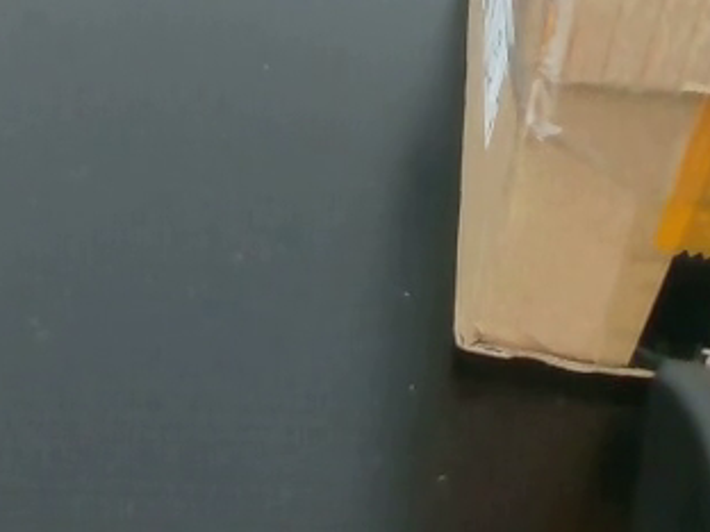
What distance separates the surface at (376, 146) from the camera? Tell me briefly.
Roughly 37.3 cm.

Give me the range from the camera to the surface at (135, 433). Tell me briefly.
Roughly 29.6 cm.

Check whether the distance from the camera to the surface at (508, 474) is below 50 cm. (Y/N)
Y

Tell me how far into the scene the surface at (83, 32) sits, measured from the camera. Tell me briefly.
Roughly 39.8 cm from the viewpoint.

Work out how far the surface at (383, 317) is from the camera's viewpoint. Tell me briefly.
Estimated at 32.8 cm.

